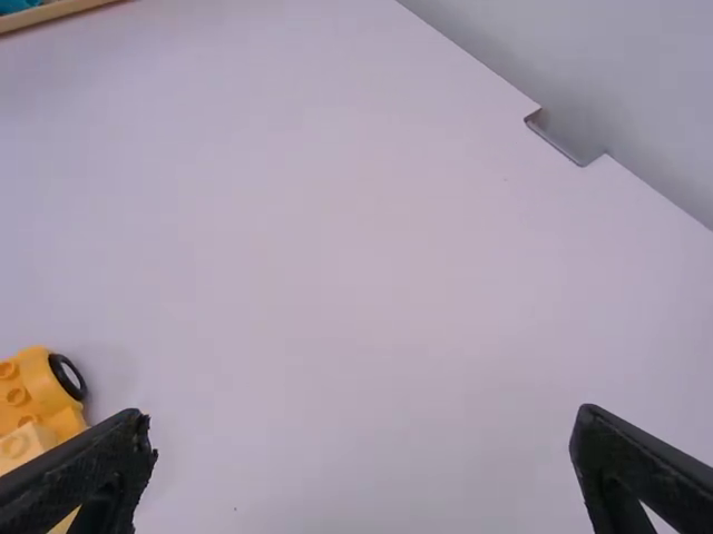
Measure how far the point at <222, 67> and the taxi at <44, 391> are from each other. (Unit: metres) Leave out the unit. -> 0.292
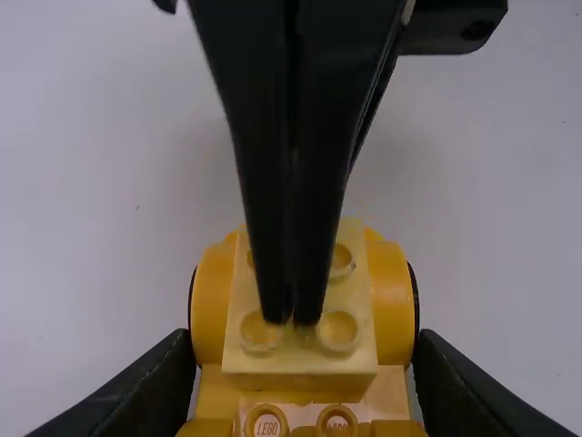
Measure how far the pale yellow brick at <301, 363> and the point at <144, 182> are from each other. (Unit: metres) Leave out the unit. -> 0.115
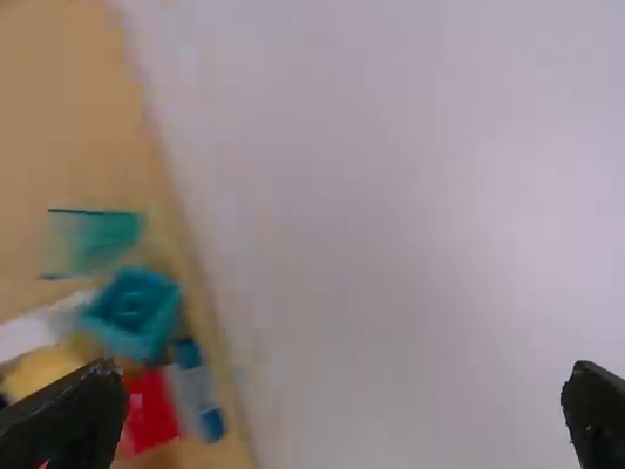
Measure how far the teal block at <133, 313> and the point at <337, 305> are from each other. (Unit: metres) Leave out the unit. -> 0.094
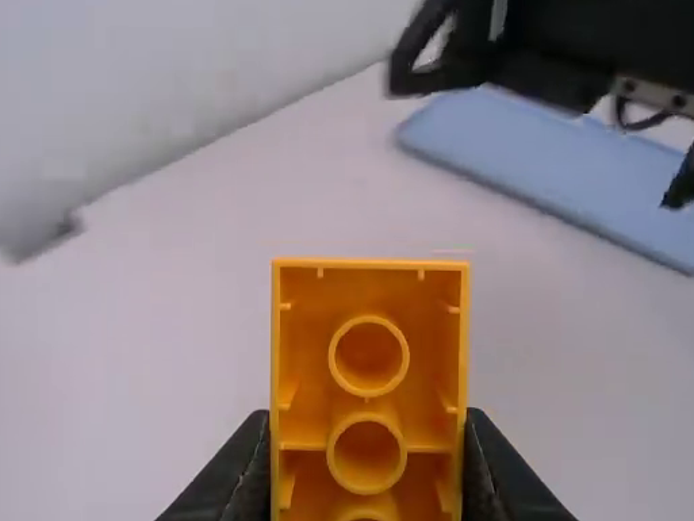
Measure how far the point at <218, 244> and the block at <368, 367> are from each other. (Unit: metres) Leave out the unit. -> 0.395
